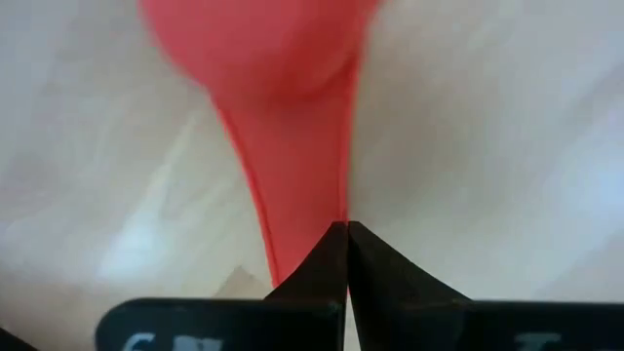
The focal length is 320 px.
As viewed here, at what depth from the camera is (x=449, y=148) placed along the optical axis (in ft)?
0.34

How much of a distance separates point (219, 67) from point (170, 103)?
0.02m

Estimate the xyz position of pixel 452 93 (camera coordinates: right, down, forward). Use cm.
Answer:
(4.4, -2.7, 9.9)

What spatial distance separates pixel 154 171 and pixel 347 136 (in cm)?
7.2

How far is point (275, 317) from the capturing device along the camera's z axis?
3.5 centimetres

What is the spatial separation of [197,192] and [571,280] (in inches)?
5.66

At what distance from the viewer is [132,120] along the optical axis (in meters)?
0.11

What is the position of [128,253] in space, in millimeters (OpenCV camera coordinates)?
(-77, 30, 129)

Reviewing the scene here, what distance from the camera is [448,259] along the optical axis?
0.12m

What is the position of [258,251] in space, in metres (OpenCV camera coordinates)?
(-0.022, 0.028, 0.124)

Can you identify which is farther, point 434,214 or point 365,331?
point 434,214

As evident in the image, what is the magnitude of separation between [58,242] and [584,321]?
167 millimetres

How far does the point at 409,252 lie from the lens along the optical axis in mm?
119

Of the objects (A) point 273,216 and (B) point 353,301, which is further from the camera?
(A) point 273,216

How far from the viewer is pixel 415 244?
0.385 ft

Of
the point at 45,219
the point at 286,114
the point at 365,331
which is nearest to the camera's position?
the point at 365,331

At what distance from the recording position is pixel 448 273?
120 mm

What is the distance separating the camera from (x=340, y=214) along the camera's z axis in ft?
0.38

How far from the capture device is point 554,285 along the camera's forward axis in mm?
118

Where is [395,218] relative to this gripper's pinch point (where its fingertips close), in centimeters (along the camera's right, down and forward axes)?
(1.9, -0.5, 0.5)

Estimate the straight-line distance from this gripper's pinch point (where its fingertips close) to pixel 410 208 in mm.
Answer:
26

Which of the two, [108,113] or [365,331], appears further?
[108,113]

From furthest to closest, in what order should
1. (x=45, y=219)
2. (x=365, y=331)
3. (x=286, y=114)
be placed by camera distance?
(x=45, y=219) > (x=286, y=114) > (x=365, y=331)

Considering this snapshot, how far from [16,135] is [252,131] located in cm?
8.9

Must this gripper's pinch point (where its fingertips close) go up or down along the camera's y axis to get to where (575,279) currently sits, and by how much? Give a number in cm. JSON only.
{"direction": "down", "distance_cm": 1.8}

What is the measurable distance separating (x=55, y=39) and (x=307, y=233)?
10.8 cm

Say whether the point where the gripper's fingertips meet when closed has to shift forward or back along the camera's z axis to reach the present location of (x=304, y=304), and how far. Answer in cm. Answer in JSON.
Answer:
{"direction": "back", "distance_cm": 7.4}
